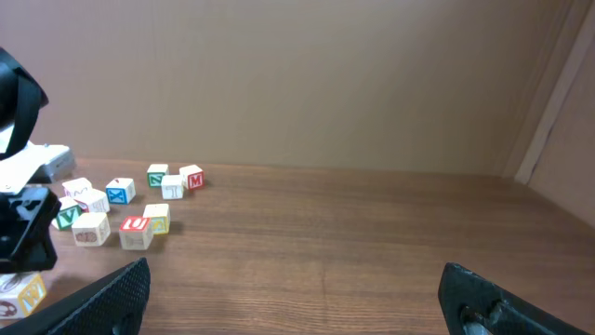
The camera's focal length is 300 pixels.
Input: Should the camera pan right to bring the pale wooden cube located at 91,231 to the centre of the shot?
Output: no
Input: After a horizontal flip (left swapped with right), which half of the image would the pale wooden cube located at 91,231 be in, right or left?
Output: right
